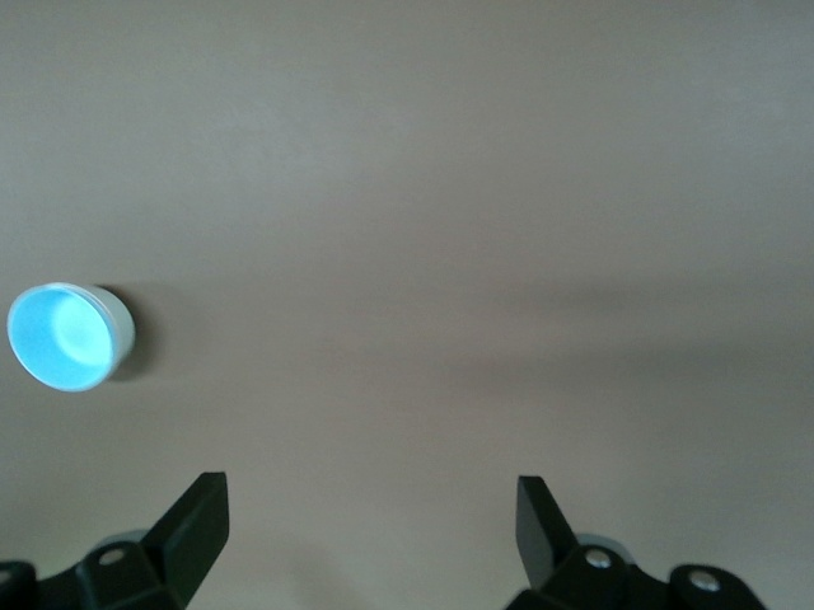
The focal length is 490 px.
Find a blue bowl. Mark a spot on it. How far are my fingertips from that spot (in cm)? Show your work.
Where the fingertips would meet: at (377, 486), depth ~ 16.4 cm
Blue bowl: at (61, 338), depth ~ 56.7 cm
Ahead = object depth - fingertip depth = 56.7 - 16.4 = 40.3 cm
Right of the fingertips ~ -39.4 cm
Down from the fingertips ~ -2.3 cm
Distance = sqrt(ahead**2 + right**2 + down**2) = sqrt(40.3**2 + (-39.4)**2 + (-2.3)**2) = 56.4 cm
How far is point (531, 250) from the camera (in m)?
0.53
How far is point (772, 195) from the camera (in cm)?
49.4
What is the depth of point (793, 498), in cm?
56.4
